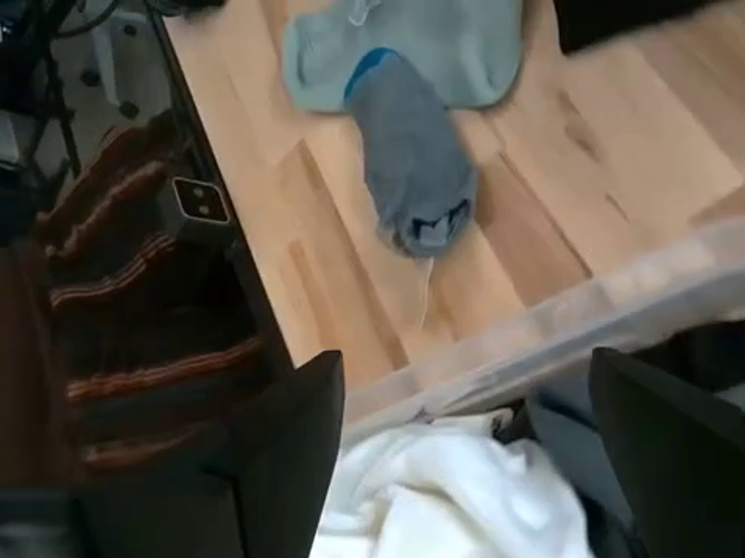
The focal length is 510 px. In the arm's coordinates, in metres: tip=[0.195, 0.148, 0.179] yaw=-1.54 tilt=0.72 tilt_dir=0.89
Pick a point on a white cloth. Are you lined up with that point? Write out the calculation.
White cloth: pixel (443, 496)
Going straight down, the gripper lands at: (649, 342)
Error right in the picture: about -0.047 m
Error up in the picture: about -0.052 m
Picture right, in the arm's axes = (cos(yaw), sin(yaw)) = (cos(-1.54), sin(-1.54)) = (0.031, -1.000)
Picture up, in the arm's axes = (-sin(yaw), cos(yaw)) = (1.000, 0.031)
Move = error right * picture right + error up * picture up = -0.047 * (0.031, -1.000) + (-0.052) * (1.000, 0.031) = (-0.053, 0.045) m
Goal = tip + move = (0.195, 0.148) + (-0.053, 0.045) = (0.142, 0.193) m
Distance to move = sqrt((-0.053)^2 + 0.045^2) = 0.070 m
Lined up (within 0.02 m)? 0.070 >= 0.02, so no
